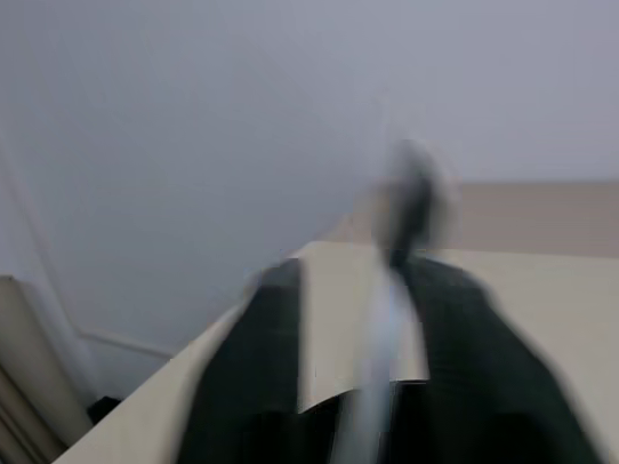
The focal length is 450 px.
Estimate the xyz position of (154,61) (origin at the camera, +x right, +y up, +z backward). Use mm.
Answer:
(-268, 296, -780)

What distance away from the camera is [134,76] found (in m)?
0.801

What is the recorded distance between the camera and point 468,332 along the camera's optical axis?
0.229 ft

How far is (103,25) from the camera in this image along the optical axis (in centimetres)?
78.6

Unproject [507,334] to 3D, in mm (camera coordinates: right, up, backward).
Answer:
(32, -17, -72)

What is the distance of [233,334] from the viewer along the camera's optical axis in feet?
0.248

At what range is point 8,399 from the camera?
1.020 metres

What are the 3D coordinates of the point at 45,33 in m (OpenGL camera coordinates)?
(-0.488, 0.367, -0.829)

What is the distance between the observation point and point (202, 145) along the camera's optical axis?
801mm

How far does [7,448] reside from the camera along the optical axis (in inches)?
40.20

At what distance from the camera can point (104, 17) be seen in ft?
2.562

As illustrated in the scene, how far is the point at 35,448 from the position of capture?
1094 mm
